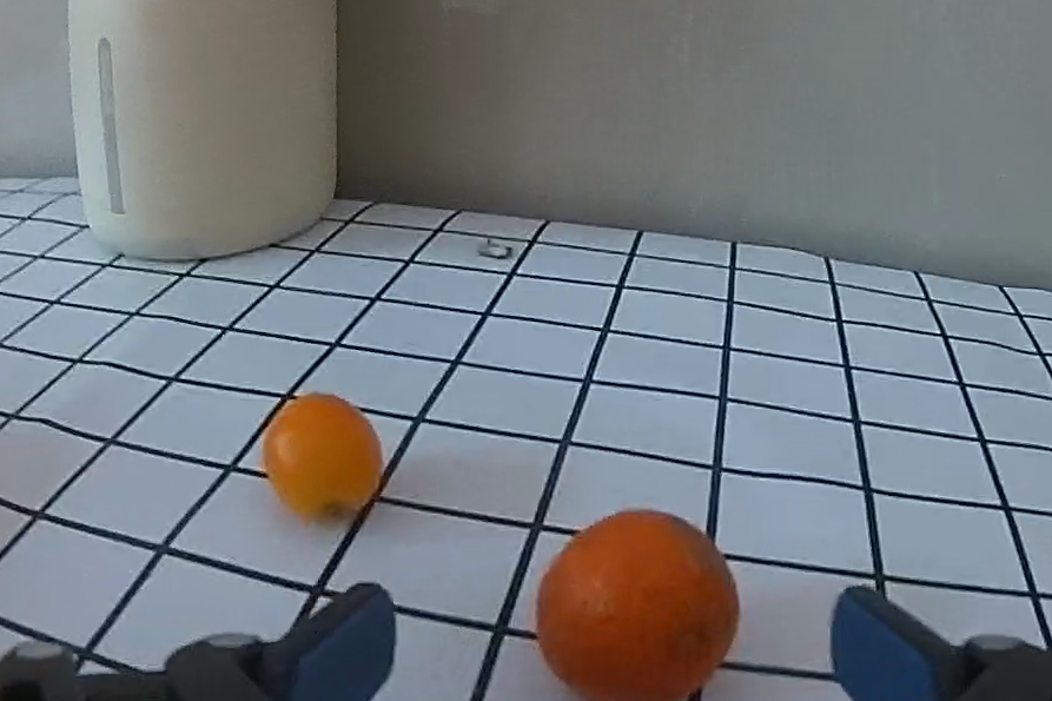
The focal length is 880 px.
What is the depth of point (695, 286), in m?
0.384
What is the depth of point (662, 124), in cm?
42.5
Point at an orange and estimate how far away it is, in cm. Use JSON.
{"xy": [635, 613], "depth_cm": 16.5}
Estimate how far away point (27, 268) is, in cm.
35.0
